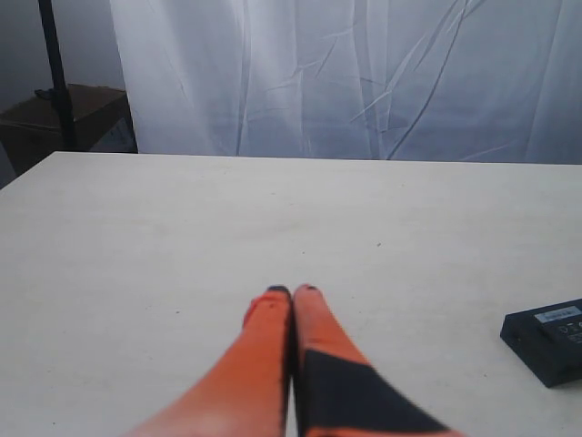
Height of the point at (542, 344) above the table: 2.3 centimetres
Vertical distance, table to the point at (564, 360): 2.3 centimetres
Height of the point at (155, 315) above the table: 0.0 centimetres
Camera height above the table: 27.7 centimetres
